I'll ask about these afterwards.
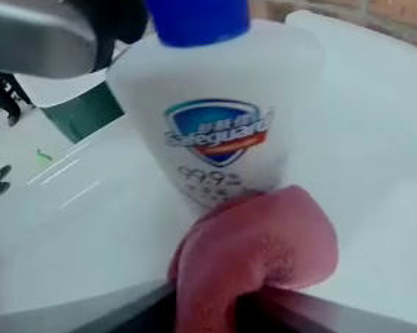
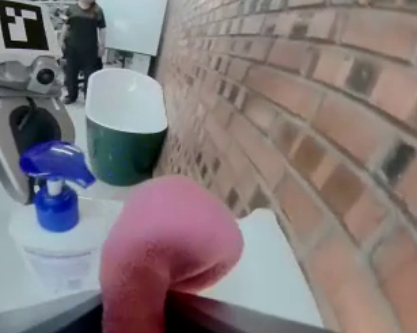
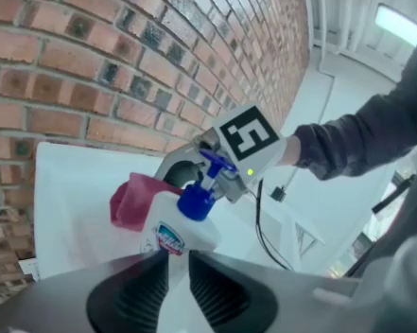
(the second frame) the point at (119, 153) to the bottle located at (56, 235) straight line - 1.24 m
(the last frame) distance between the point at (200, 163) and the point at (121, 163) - 0.23 m
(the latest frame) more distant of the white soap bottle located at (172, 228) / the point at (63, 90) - the point at (63, 90)
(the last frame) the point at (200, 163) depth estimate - 0.20 m
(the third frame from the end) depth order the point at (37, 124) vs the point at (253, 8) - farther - the point at (37, 124)
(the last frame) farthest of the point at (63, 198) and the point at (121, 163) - the point at (121, 163)
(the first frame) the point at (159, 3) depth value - 0.05 m
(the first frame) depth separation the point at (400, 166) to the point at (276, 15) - 0.15 m
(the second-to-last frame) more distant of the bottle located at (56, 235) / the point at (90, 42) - the point at (90, 42)
